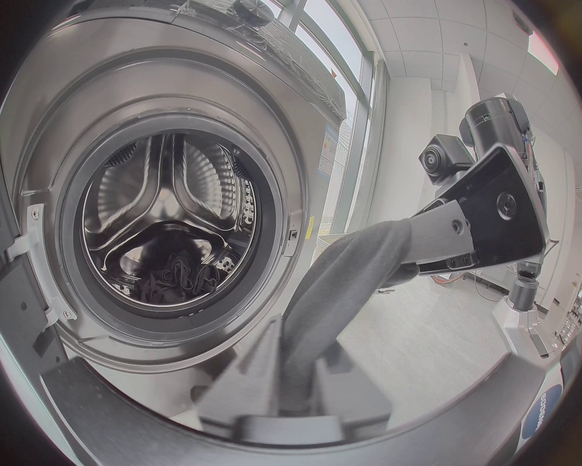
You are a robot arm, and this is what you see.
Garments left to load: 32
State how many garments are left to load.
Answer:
32 garments
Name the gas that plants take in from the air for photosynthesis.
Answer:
Carbon dioxide
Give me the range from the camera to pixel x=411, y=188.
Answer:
1.772 m
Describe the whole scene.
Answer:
A front-loading washing machine stands open on the left, with dark fabric lying inside its metal drum. On the right, a robot arm's gripper holds a grey cloth that hangs down towards the jaws at the bottom of the view. Behind them is a bright room with tall windows and a pale floor.
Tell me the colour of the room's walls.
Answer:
White
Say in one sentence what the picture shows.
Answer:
A wide-angle view shows a robot gripper holding a grey cloth beside an open washing machine with dark laundry inside.
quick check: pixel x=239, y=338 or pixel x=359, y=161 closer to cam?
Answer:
pixel x=239, y=338
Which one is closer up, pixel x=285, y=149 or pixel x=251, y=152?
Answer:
pixel x=251, y=152
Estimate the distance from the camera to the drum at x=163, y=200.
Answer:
0.338 m
